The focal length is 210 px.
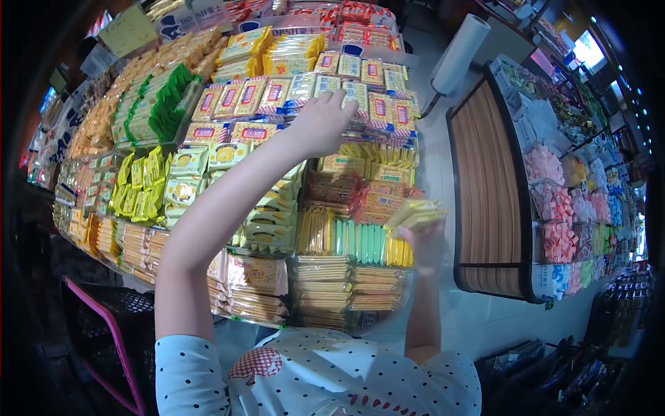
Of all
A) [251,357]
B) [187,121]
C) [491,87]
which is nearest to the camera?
[251,357]

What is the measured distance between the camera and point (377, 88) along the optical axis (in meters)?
0.482

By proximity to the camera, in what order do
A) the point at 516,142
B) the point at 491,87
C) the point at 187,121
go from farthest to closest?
the point at 491,87 > the point at 516,142 > the point at 187,121

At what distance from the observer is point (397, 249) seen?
1.715ft

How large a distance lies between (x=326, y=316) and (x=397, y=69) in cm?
76.0

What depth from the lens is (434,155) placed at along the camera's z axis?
158.8 cm

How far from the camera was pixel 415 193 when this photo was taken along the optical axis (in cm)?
51.8

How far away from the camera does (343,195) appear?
1.657 feet

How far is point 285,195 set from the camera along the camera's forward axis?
374mm

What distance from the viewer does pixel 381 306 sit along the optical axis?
19.89 inches

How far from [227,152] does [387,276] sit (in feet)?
1.504

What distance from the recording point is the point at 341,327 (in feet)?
1.638

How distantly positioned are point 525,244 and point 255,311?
3.939ft

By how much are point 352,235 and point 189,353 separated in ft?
1.450

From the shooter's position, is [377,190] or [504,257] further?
[504,257]

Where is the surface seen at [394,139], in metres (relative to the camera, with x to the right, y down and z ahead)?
(0.135, -0.184, 0.475)

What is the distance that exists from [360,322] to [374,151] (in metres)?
0.464

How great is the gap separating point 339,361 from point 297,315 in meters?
0.284

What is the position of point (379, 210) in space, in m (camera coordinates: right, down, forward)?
(0.098, -0.014, 0.500)

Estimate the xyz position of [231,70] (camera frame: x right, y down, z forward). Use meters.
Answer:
(-0.289, -0.397, 0.427)

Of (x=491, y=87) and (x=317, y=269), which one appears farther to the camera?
(x=491, y=87)

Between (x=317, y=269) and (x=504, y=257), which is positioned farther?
(x=504, y=257)

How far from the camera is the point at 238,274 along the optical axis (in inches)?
15.80
